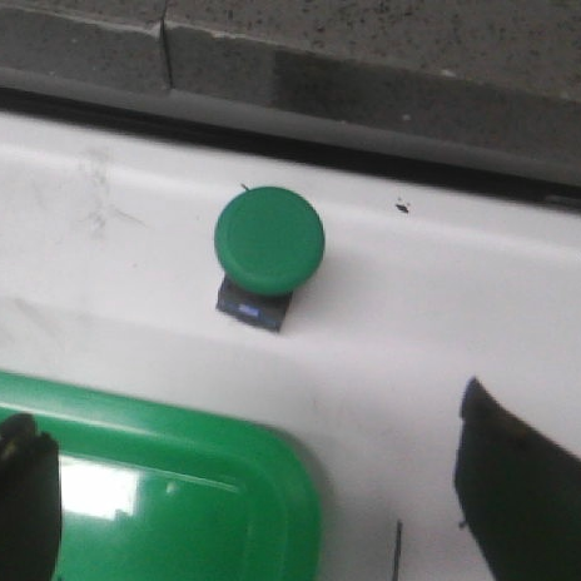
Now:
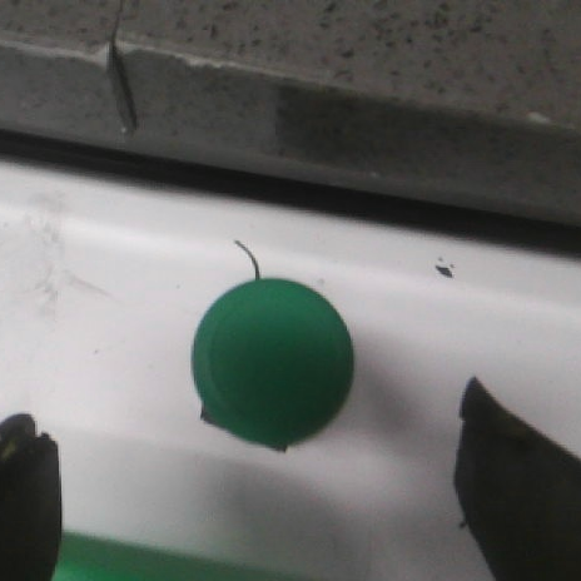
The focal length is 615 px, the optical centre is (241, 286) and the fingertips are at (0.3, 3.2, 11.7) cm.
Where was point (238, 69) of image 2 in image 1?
[247, 39]
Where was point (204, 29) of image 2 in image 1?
[224, 12]
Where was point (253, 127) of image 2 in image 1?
[256, 84]
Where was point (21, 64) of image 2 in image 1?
[98, 37]
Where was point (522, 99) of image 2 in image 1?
[437, 61]
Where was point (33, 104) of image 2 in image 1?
[101, 68]
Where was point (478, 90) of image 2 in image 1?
[408, 55]
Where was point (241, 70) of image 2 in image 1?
[249, 40]
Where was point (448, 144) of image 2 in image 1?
[391, 94]
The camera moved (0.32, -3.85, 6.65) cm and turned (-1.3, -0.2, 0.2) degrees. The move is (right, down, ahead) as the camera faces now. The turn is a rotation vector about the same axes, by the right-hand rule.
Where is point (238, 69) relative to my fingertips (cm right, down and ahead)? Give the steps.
In image 1: (247, 39)
Lens distortion: small
With the camera's turn undone = (247, 39) rotated by (1.3, 0.2, -0.2) degrees = (248, 23)
Disparity in y = 23 - 69 = -46 px
Pixels from centre = 23 - 286 = -263 px
Depth = (focal length × move down - pixels from centre × move ahead) / disparity = (615 × (-3.85) - (-263) × 6.65) / (-46) = (-2367.75 - (-1748.95)) / (-46) = -618.8 / (-46) = 13.5 cm
Right of the camera = (x - centre x) × depth / focal length = (238 - 241) × 13.5 / 615 = -0.1 cm
Down from the camera = (y - centre y) × depth / focal length = (69 - 286) × 13.5 / 615 = -4.8 cm
From the fingertips = (right, down, depth) - fingertips = (-0.1, -4.8, 13.5) - (0.3, 3.2, 11.7) = (-0.4, -8.0, 1.8) cm
If I closed now, would that point be between the fingertips? no
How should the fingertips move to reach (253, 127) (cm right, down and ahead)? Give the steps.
In image 1: (256, 84)
Lens distortion: small
With the camera's turn undone = (256, 84) rotated by (1.3, 0.2, -0.2) degrees = (258, 68)
Disparity in y = 68 - 127 = -59 px
Pixels from centre = 68 - 286 = -218 px
Depth = (focal length × move down - pixels from centre × move ahead) / disparity = (615 × (-3.85) - (-218) × 6.65) / (-59) = (-2367.75 - (-1449.7)) / (-59) = -918.05 / (-59) = 15.6 cm
Right of the camera = (x - centre x) × depth / focal length = (253 - 241) × 15.6 / 615 = 0.3 cm
Down from the camera = (y - centre y) × depth / focal length = (127 - 286) × 15.6 / 615 = -4.0 cm
From the fingertips = (right, down, depth) - fingertips = (0.3, -4.0, 15.6) - (0.3, 3.2, 11.7) = (0.0, -7.2, 3.9) cm
If I closed now, would that point be between the fingertips? no
